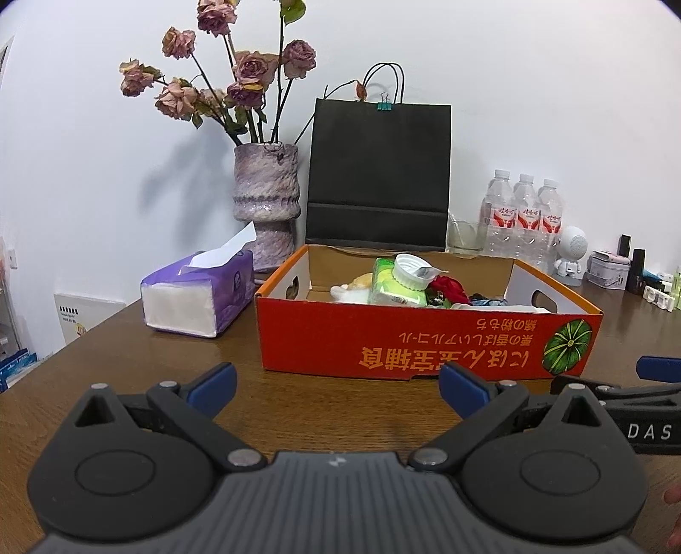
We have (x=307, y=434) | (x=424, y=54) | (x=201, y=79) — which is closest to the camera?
(x=307, y=434)

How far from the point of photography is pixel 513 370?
0.254 meters

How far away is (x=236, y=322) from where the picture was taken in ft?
1.217

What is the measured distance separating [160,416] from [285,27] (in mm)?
797

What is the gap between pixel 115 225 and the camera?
0.735 meters

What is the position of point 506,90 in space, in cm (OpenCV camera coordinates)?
(37.9, -44.4, 55.0)

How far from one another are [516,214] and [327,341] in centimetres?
53.9

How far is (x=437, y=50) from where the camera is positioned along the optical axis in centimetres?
54.1

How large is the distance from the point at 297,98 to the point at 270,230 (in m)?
0.307

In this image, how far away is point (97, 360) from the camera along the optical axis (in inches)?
10.17

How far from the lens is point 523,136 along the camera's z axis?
579 mm

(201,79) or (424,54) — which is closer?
(424,54)

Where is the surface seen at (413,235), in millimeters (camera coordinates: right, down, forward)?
(133, -92, 559)

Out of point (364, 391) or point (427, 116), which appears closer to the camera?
point (364, 391)

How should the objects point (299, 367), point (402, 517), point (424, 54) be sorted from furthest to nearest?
point (424, 54), point (299, 367), point (402, 517)

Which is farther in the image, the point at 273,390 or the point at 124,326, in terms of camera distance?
the point at 124,326

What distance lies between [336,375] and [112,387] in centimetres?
20.9

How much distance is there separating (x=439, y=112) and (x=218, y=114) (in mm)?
412

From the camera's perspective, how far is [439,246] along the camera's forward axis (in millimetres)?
558

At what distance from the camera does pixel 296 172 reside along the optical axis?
0.595 metres

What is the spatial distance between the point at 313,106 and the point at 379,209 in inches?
11.23

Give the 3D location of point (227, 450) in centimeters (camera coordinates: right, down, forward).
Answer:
(-2.5, 3.6, 6.0)

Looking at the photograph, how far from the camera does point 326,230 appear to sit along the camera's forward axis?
22.46 inches
